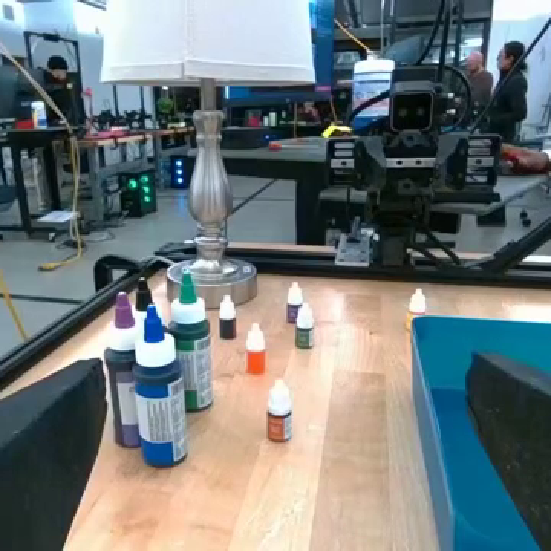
Input: If we moved the lamp instead of the camera, which way sideways would it need to go to be horizontally centred in the photo?
Output: Right
Input: The lamp stays put; if you carried the small bottle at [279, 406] there, would you move it right or left across the image?
Output: Left
Input: The small bottle remains still. In the picture, must the lamp travel down or up to get to it?
Output: Down
Input: Looking at this image, if the gripper moves 20cm forward, will the fingertips stop short of the lamp?
Output: Yep
